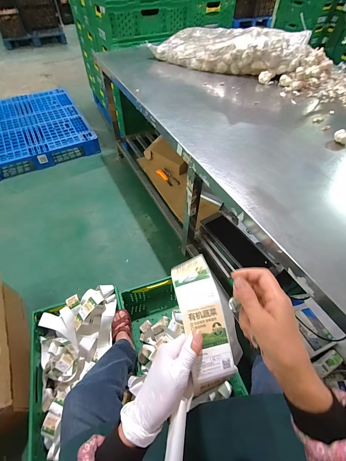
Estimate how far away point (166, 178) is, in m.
1.646
